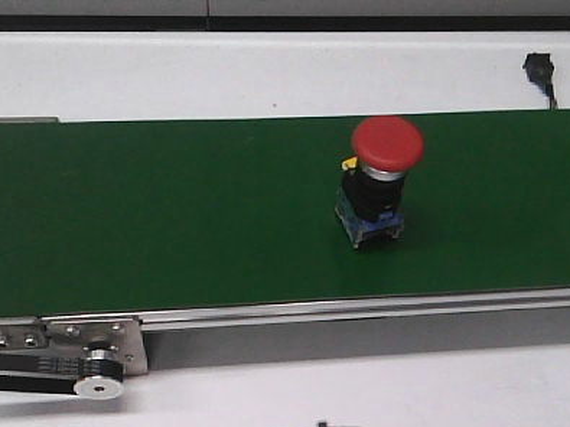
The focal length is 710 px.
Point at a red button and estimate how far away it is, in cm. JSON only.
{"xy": [387, 140], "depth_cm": 36.6}
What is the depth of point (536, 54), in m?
0.608
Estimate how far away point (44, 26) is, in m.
0.610
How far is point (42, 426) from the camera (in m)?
0.424
